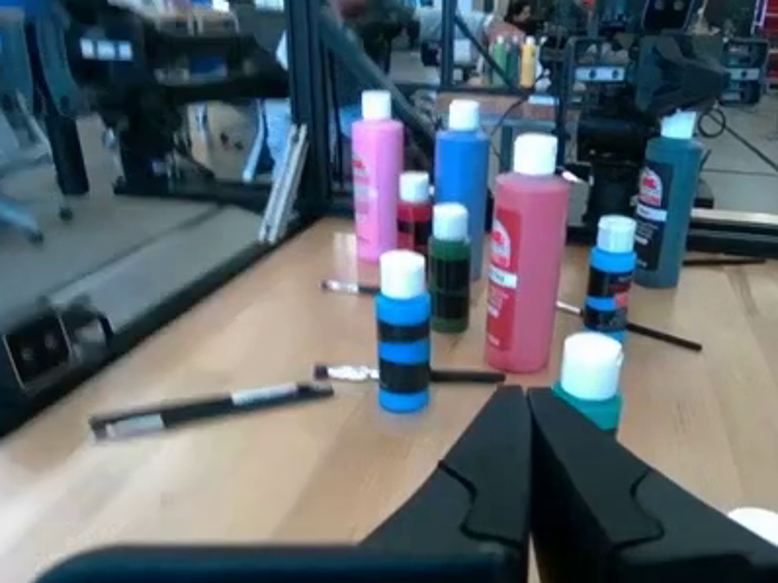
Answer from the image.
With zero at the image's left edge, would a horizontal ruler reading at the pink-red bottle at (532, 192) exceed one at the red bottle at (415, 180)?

yes

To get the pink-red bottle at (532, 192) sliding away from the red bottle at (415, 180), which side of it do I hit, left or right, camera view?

left

